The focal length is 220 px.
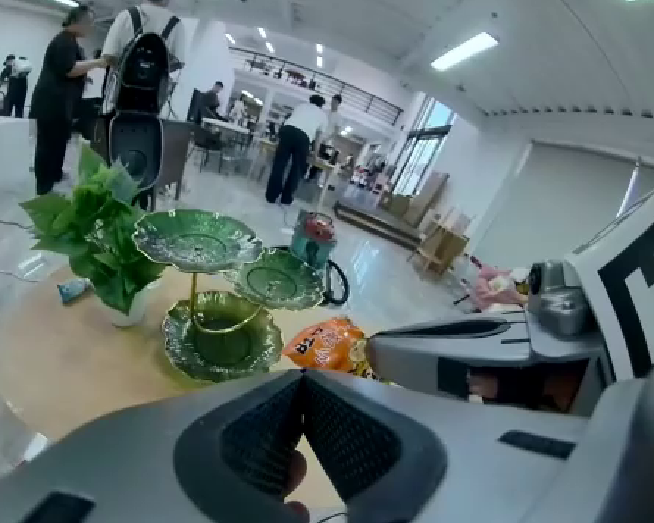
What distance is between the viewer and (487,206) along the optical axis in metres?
3.12

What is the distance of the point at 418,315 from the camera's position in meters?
2.01

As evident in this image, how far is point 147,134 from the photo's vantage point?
0.94 metres

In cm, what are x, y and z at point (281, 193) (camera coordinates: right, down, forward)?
(-64.2, -98.2, 304.4)

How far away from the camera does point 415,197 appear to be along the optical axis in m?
4.69

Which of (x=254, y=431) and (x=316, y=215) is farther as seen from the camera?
(x=316, y=215)

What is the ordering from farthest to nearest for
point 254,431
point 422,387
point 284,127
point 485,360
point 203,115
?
1. point 203,115
2. point 284,127
3. point 422,387
4. point 485,360
5. point 254,431

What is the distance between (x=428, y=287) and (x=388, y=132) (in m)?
4.36

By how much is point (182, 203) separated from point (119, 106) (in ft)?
3.91

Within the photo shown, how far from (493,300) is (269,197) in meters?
2.91

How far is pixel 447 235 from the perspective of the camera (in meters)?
2.77

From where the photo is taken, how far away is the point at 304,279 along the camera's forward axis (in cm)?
45.4

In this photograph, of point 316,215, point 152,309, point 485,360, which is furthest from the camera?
point 316,215

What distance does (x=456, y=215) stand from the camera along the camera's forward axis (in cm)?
253.6

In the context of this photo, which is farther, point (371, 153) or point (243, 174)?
point (371, 153)

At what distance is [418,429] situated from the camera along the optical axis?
0.06 m

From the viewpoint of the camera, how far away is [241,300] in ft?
1.66

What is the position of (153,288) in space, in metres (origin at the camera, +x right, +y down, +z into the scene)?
(-0.412, 0.067, 0.437)

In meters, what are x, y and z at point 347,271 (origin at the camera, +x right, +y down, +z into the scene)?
(0.200, 0.093, 2.154)

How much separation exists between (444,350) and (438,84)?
15.076 ft

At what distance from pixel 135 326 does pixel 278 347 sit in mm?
300

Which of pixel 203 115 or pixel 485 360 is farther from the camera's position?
pixel 203 115

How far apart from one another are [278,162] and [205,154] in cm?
144.2
